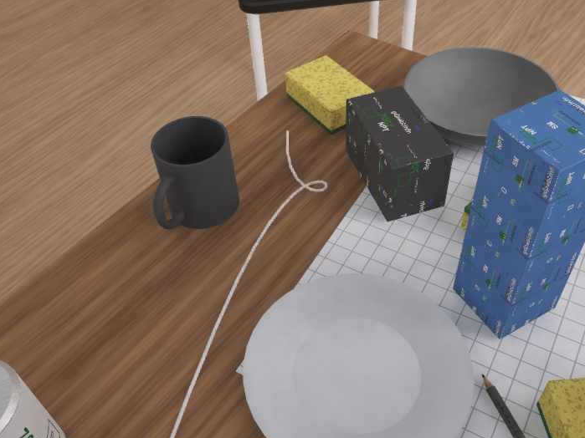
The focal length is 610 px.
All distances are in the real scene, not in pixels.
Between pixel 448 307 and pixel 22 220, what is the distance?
4.418 feet

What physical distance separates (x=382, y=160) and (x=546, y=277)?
0.195 metres

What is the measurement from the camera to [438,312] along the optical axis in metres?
0.553

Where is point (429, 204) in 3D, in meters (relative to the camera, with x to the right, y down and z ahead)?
(0.148, -0.016, 0.651)

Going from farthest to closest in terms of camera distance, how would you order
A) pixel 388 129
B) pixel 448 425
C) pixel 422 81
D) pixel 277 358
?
1. pixel 422 81
2. pixel 388 129
3. pixel 277 358
4. pixel 448 425

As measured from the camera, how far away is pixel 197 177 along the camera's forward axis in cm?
60.7

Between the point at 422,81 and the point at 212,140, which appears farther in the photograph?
the point at 422,81

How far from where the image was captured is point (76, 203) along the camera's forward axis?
1635 millimetres

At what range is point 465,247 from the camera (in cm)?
53.6

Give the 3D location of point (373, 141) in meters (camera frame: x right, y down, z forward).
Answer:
(0.084, -0.080, 0.624)

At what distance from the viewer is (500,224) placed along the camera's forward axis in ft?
1.563

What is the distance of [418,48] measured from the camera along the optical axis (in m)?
2.045

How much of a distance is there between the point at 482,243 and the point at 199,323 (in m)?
0.270

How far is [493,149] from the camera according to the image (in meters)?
0.446

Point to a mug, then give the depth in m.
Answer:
[197,184], 0.613 m

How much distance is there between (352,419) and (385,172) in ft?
0.800

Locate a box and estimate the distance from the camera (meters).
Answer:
(534, 207), 0.432 meters

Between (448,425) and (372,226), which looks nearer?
(448,425)

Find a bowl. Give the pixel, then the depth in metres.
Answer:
(474,89), 0.789 metres

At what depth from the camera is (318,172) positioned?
71.2 centimetres
